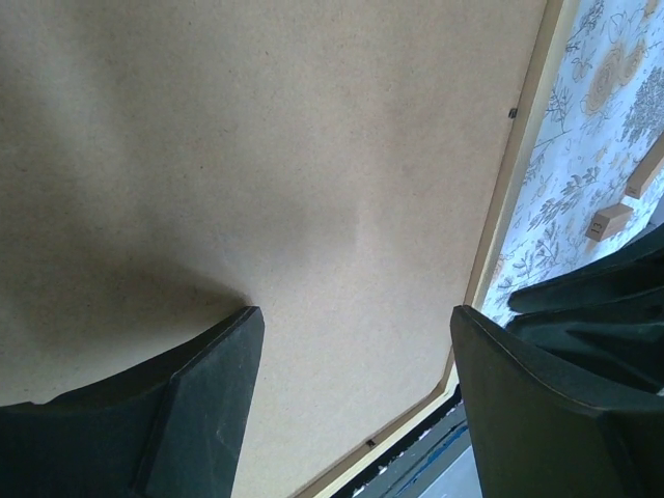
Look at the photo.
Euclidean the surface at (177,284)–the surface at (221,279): 1.4 centimetres.
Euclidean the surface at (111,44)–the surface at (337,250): 9.8 centimetres.
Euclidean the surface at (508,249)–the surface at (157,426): 26.9 centimetres.
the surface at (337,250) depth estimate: 16.8 centimetres.
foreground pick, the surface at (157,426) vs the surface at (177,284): The surface at (157,426).
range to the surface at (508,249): 29.6 centimetres.
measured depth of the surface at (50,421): 5.0 centimetres.
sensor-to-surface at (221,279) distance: 13.8 centimetres.
